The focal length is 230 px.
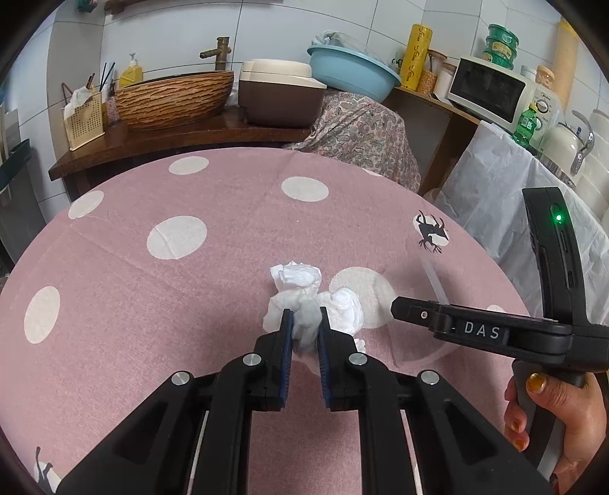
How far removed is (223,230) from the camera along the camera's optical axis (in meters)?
0.241

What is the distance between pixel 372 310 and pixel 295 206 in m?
0.163

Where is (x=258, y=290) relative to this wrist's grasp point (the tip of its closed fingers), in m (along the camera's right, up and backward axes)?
(-0.041, 0.004, -0.069)

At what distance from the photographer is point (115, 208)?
0.767 ft

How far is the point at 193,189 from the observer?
11.28 inches

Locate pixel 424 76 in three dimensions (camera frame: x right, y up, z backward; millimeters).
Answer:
(536, 811, -720)

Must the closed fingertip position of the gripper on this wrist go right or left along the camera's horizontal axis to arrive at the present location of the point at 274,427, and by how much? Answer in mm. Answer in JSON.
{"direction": "left", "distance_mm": 20}

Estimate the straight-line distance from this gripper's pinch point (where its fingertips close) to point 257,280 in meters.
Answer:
0.089

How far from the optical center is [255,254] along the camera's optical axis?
22.7cm

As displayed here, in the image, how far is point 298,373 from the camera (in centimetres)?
15.5

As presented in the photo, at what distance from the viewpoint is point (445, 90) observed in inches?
26.18

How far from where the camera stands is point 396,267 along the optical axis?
25.1cm

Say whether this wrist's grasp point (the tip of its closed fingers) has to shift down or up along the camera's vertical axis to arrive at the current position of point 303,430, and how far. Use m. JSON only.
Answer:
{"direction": "down", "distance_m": 0.083}

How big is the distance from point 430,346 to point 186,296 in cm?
22.4

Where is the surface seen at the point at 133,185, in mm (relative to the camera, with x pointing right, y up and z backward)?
(-264, 108, -276)

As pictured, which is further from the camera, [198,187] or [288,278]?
[198,187]

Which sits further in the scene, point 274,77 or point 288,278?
point 274,77

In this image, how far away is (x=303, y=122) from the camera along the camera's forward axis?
0.552m

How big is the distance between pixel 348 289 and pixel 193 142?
53.9 centimetres

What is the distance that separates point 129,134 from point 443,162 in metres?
1.221

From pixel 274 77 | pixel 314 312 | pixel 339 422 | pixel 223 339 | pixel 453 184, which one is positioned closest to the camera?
pixel 314 312

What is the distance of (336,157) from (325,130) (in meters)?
0.097

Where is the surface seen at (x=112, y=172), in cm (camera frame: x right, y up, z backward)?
(-52.1, 22.5, -43.9)

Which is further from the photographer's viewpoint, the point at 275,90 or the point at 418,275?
the point at 275,90

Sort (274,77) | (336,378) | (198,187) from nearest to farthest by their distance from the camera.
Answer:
(336,378) < (198,187) < (274,77)

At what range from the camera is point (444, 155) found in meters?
0.867

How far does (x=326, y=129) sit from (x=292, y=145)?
0.342 feet
